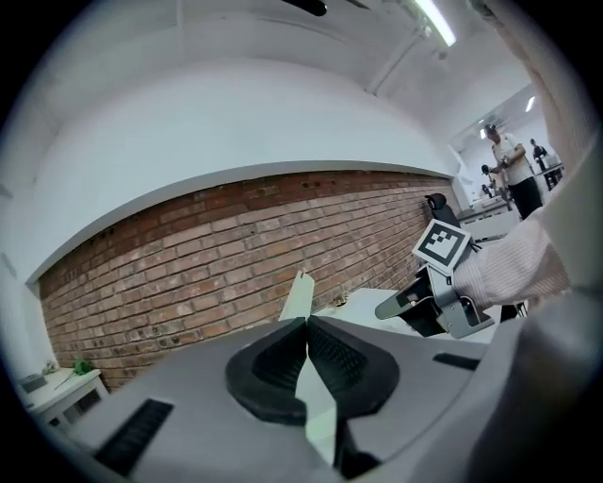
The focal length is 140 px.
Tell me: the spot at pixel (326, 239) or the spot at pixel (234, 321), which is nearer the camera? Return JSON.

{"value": "spot at pixel (234, 321)"}

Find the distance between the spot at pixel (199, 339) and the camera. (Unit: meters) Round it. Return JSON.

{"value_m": 0.44}

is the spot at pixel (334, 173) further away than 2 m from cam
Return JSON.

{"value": false}

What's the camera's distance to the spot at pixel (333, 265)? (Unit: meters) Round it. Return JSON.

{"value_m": 0.69}

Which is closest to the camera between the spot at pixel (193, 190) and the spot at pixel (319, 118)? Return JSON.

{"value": "spot at pixel (193, 190)"}

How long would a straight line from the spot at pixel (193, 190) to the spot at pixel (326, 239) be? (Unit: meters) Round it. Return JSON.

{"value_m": 0.66}

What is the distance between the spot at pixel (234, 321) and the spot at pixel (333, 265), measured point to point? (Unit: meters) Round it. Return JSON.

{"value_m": 0.51}

